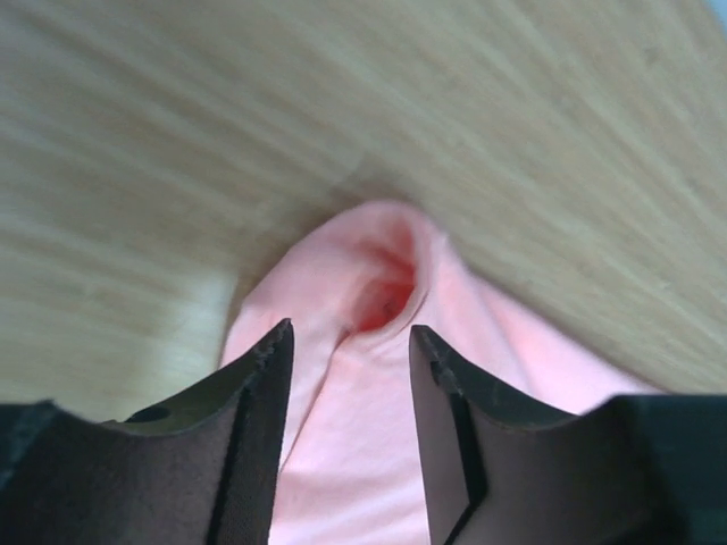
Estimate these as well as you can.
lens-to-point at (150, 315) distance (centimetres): 16.3
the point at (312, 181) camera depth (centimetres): 16.3
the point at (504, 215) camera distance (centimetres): 20.0
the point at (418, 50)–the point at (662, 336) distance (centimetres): 24.7
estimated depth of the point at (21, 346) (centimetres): 15.2
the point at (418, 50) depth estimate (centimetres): 15.7
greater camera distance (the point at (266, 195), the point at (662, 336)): point at (662, 336)
